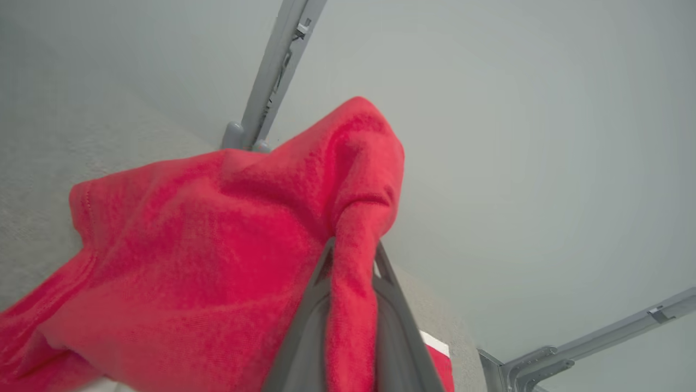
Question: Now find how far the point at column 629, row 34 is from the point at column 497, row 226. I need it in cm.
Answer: That's roughly 37.9cm.

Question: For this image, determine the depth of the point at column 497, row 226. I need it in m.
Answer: 0.595m from the camera.

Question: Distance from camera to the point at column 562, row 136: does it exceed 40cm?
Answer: Yes.

